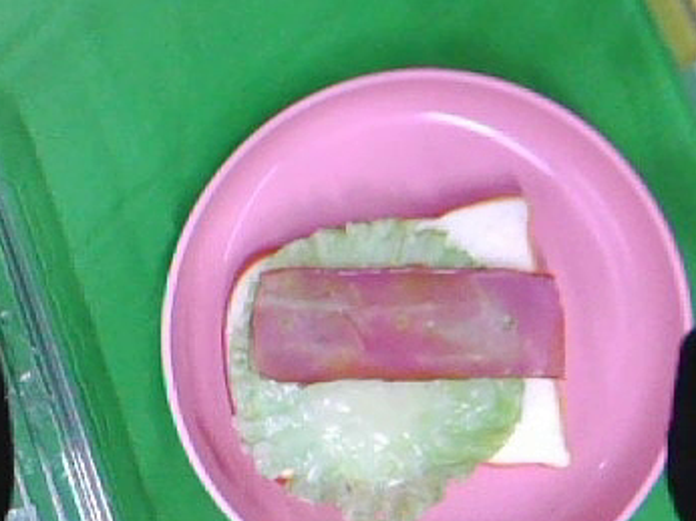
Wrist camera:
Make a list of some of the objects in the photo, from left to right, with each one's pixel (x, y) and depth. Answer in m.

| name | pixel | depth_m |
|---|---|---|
| pink ham slice | [308, 324] | 0.391 |
| white bread slice | [493, 232] | 0.408 |

